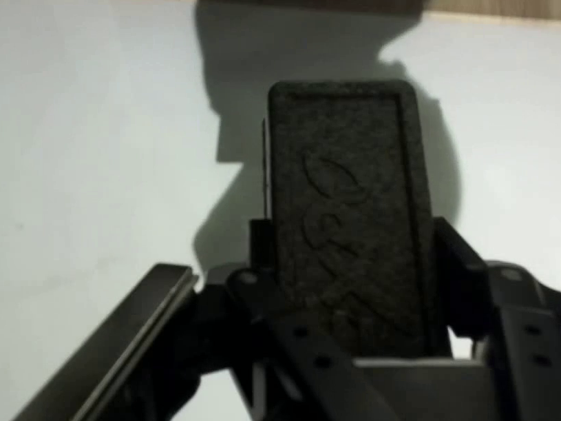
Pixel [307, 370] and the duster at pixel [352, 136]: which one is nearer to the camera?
Pixel [307, 370].

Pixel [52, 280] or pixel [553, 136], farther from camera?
Pixel [553, 136].

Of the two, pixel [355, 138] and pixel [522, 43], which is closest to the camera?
Pixel [355, 138].

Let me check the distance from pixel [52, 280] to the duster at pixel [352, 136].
10 inches.

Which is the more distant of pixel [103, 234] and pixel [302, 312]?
Pixel [103, 234].

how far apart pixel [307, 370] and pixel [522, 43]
18 inches.

